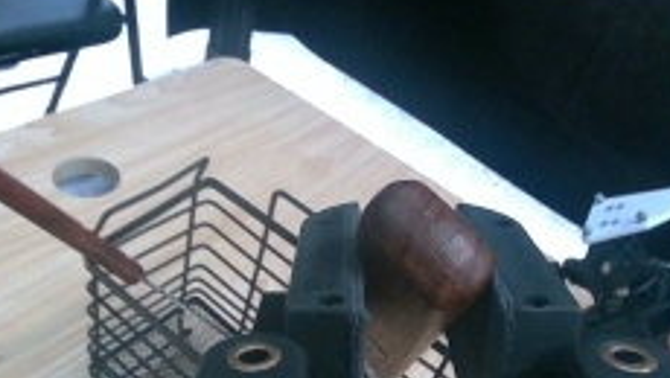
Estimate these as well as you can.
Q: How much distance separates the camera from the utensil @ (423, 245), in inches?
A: 3.4 in
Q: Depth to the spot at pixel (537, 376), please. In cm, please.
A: 7.6 cm
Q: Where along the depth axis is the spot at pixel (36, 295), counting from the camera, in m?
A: 0.404 m
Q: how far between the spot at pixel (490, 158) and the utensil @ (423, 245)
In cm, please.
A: 143.2 cm
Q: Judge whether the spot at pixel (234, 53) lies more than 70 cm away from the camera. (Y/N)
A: Y
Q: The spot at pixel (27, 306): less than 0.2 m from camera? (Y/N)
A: N
